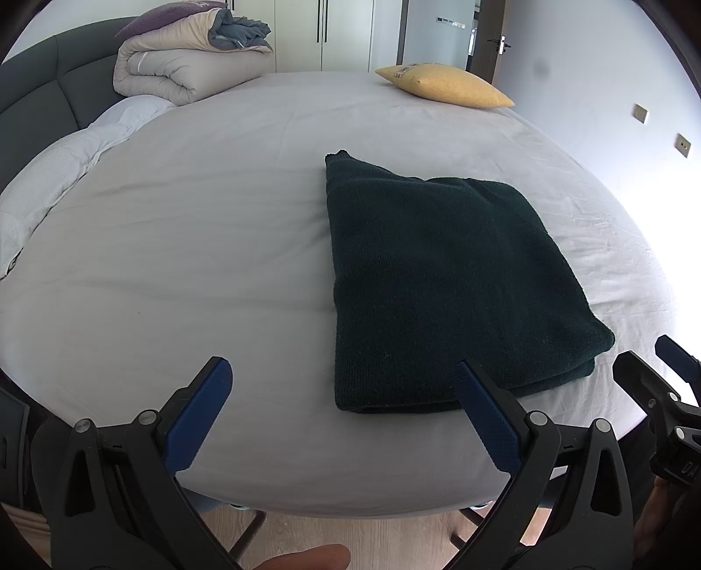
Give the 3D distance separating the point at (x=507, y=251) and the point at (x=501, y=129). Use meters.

0.688m

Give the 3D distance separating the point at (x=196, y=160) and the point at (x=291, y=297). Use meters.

0.379m

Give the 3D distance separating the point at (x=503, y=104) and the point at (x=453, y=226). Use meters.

0.934m

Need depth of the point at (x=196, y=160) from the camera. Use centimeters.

42.6cm

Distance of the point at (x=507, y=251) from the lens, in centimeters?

24.1cm

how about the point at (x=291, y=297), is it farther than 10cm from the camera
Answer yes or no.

yes

